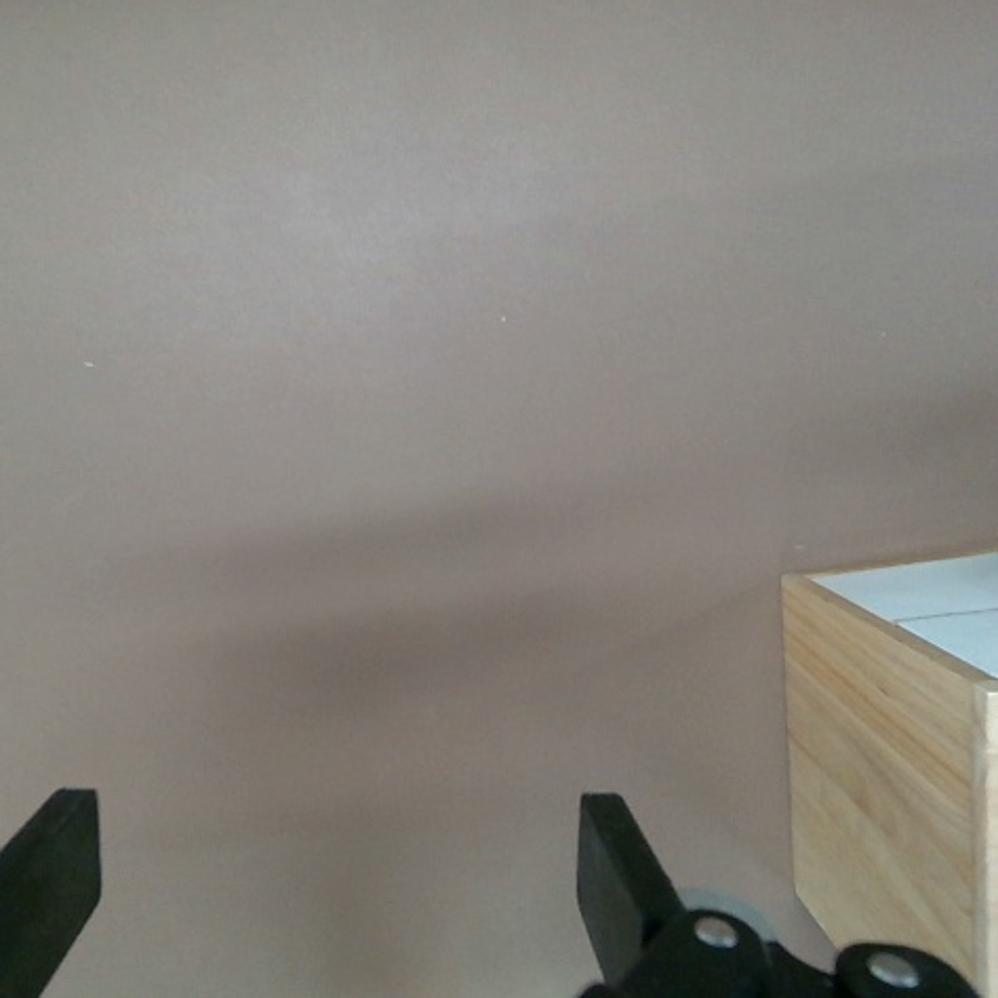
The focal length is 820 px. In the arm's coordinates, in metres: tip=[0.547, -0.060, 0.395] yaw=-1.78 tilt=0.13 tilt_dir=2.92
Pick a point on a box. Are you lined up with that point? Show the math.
Box: at (923, 676)
Spot straight below the gripper: (379, 470)
Offset right in the picture ≈ 0.281 m
Offset up in the picture ≈ -0.087 m
Picture right, in the arm's axes = (cos(yaw), sin(yaw)) = (cos(-1.78), sin(-1.78)) = (-0.208, -0.978)
Picture up, in the arm's axes = (-sin(yaw), cos(yaw)) = (0.978, -0.208)
Move = offset right * picture right + offset up * picture up = 0.281 * (-0.208, -0.978) + (-0.087) * (0.978, -0.208) = (-0.144, -0.257) m
Target = tip + move = (0.547, -0.060) + (-0.144, -0.257) = (0.403, -0.317) m
Distance to move = sqrt((-0.144)^2 + (-0.257)^2) = 0.295 m
Lined up (within 0.02 m)? 0.295 >= 0.02, so no
